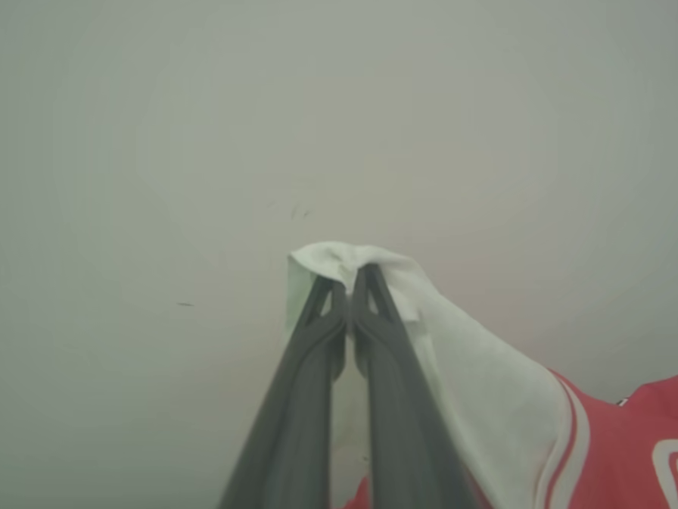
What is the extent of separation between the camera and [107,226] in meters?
0.351

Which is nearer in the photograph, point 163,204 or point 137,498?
point 163,204

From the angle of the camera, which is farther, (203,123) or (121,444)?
(121,444)

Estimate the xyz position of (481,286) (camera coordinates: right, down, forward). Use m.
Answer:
(0.168, 0.037, 0.429)

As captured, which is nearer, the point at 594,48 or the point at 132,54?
the point at 132,54

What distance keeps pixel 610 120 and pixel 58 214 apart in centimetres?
58.2

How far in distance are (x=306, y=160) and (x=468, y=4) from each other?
223 mm

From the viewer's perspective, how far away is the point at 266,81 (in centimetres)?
33.7

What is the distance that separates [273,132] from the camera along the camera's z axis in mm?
350

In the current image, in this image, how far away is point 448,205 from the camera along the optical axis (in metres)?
0.395

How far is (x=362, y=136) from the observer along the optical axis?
0.363 m

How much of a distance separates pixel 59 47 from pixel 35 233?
163mm

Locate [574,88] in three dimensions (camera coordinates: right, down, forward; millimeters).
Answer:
(261, -185, 383)

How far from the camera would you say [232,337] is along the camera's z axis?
398 millimetres

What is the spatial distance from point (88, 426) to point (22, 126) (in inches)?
11.82

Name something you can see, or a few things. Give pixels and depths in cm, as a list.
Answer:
- plain pale wall (106,132): 32.9 cm

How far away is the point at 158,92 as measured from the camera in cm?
32.6

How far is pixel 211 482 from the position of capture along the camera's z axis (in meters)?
0.442
